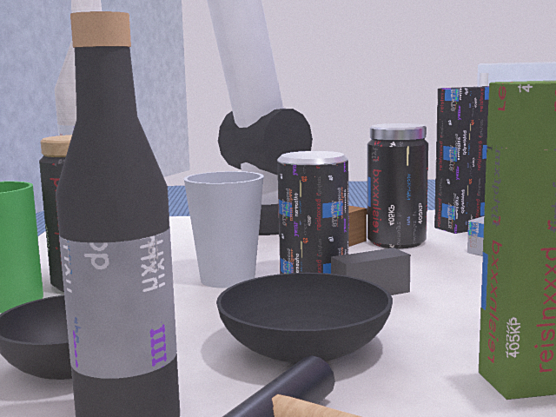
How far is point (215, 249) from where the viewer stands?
2.069 feet

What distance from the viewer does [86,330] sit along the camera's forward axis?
0.363 metres

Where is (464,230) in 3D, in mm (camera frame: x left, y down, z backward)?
(-228, 27, -833)

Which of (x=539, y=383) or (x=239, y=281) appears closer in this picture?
(x=539, y=383)

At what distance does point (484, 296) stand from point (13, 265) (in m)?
0.390

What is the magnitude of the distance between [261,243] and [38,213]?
3.761 m

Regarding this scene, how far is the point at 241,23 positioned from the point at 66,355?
1.582ft

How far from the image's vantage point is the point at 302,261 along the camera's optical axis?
2.040 ft

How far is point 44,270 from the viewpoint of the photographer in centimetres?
71.3

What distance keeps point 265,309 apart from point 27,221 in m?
0.227

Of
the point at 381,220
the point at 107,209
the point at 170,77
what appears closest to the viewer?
the point at 107,209

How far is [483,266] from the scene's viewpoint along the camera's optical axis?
435 mm

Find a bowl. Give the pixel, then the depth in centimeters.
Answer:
[304, 311], 54.3 centimeters

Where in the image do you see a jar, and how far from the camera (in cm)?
[397, 185], 74.6 cm

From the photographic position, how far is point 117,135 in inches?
13.90

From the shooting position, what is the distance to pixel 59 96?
2.249ft

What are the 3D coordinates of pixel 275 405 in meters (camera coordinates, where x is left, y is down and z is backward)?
(0.001, 0.106, -0.366)

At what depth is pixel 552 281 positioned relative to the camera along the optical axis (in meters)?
0.403

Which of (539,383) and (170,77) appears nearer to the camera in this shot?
(539,383)
